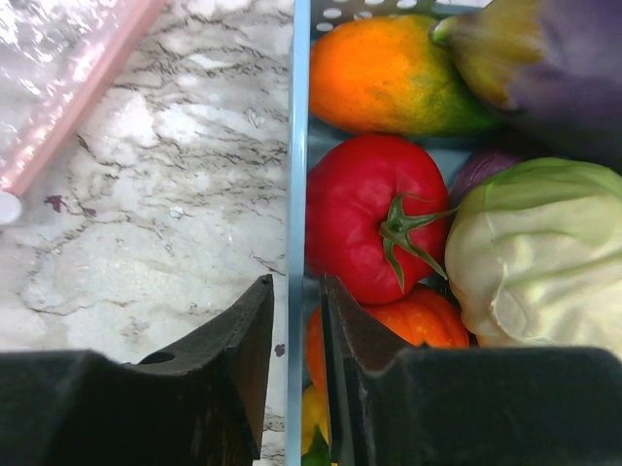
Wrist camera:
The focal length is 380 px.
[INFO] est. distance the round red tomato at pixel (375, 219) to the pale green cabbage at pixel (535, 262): 63 millimeters
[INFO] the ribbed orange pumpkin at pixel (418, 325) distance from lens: 172 millimeters
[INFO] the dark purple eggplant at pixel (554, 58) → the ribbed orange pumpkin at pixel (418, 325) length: 115 millimeters
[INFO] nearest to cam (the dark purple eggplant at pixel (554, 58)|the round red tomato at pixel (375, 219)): the dark purple eggplant
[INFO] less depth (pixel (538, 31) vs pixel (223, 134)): pixel (538, 31)
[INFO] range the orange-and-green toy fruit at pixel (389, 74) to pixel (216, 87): 98 millimeters
